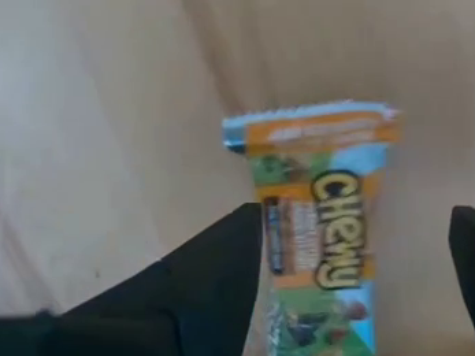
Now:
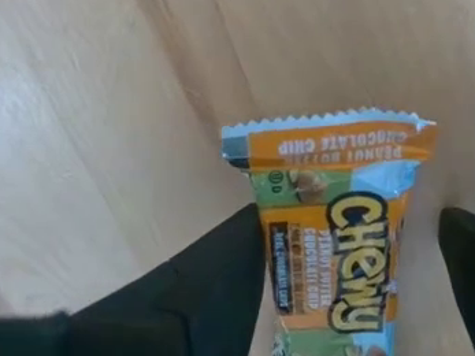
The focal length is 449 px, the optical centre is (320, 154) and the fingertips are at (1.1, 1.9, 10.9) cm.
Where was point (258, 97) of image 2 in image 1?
[275, 82]
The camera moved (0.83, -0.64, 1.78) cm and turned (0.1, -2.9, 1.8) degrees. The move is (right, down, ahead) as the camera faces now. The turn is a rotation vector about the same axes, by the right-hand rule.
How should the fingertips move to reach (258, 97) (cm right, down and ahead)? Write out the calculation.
Match in image 1: (275, 82)
Lens distortion: small
Corrected for the turn = (275, 82) rotated by (-0.1, 2.9, -1.8) degrees = (296, 84)
Shift in x = 296 - 258 = 38 px
Pixels from centre = 296 - 320 = -24 px
Depth = (focal length × move right - pixels from centre × move ahead) / shift = (449 × 0.83 - (-24) × 1.78) / 38 = (372.67 - (-42.72)) / 38 = 415.39 / 38 = 10.9 cm
Right of the camera = (x - centre x) × depth / focal length = (258 - 320) × 10.9 / 449 = -1.5 cm
Down from the camera = (y - centre y) × depth / focal length = (97 - 154) × 10.9 / 449 = -1.4 cm
From the fingertips = (right, down, depth) - fingertips = (-1.5, -1.4, 10.9) - (1.1, 1.9, 10.9) = (-2.6, -3.3, 0.0) cm
Would the fingertips close on that exact spot? no
